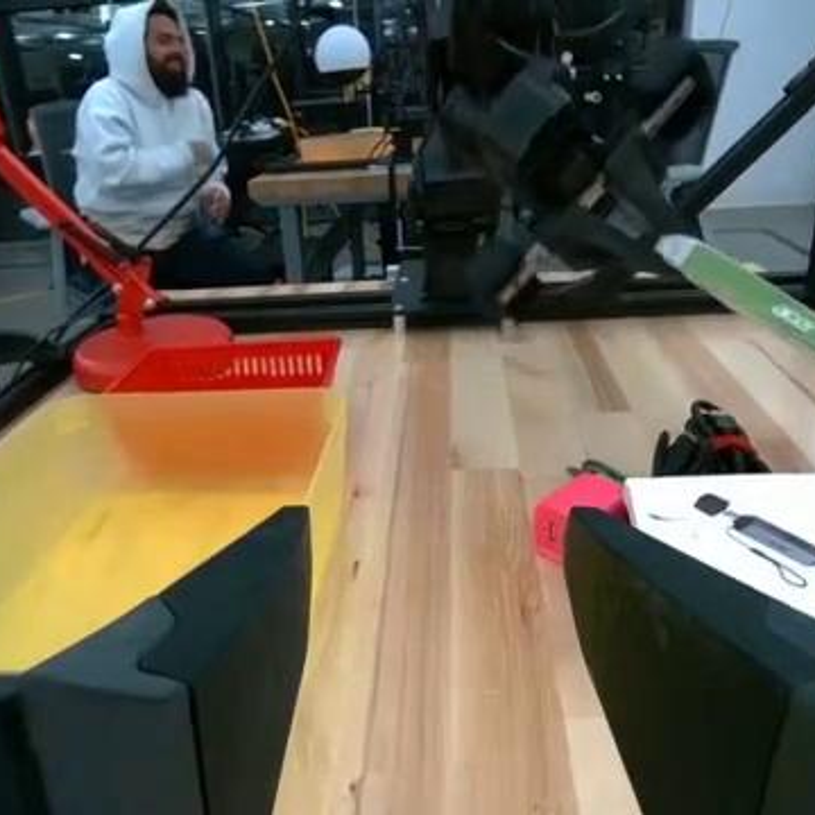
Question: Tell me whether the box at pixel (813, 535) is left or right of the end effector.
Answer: Right.

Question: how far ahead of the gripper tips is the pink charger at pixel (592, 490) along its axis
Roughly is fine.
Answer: 25cm.

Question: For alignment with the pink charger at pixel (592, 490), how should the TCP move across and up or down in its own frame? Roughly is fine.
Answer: Right: 10cm, down: 11cm.

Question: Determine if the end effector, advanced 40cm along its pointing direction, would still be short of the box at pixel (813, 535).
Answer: No.

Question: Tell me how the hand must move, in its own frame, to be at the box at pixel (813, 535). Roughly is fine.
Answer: Right: 18cm, down: 10cm, forward: 18cm.

